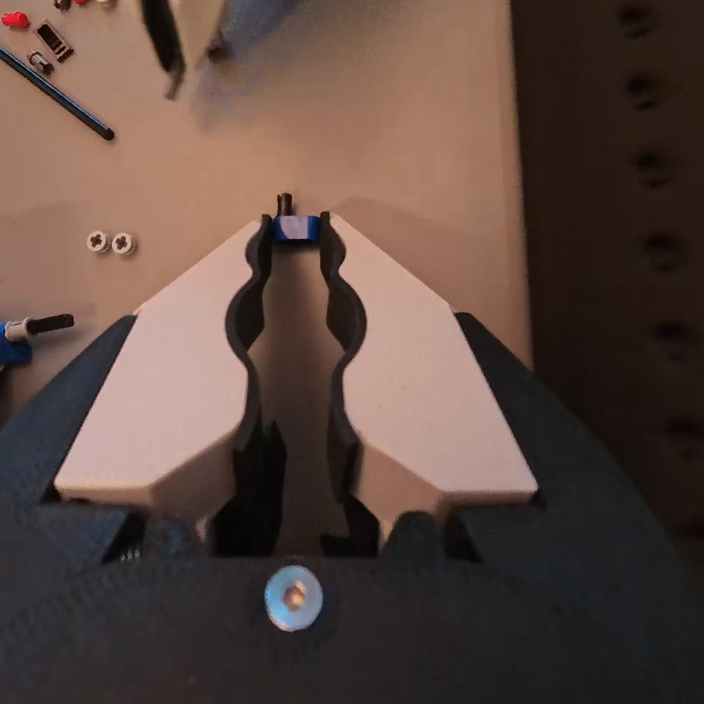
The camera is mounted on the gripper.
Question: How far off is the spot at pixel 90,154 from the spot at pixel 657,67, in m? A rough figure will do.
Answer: 0.18

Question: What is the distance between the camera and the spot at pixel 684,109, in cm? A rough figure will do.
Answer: 12

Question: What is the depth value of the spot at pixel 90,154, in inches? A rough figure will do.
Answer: 6

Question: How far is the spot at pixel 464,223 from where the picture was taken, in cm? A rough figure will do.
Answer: 15

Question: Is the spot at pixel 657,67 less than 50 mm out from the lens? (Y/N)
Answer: N.

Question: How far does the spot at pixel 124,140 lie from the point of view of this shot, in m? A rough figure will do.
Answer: 0.16

